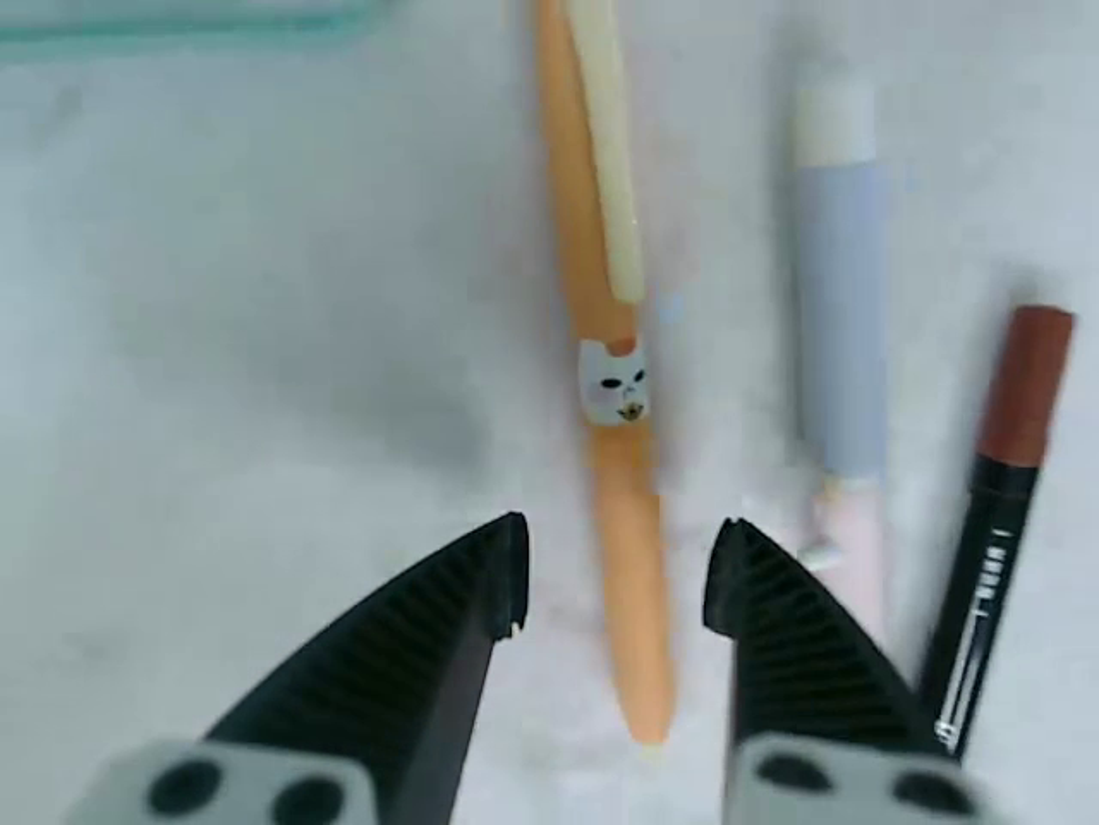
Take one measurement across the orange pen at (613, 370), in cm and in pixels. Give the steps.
Physical size ≈ 1.1 cm
Endpoints: (578, 374), (645, 367)
Apparent size = sqrt((645 - 578)^2 + (374 - 367)^2) = 67 px
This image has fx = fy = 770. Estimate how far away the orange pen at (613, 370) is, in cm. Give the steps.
Distance = focal length * physical size / apparent size = 770 * 1.1 / 67 = 12.6 cm
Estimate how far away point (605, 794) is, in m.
0.161
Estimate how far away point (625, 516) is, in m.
0.136
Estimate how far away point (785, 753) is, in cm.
7.7
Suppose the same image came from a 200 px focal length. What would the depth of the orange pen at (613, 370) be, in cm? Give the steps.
Distance = focal length * physical size / apparent size = 200 * 1.1 / 67 = 3.3 cm
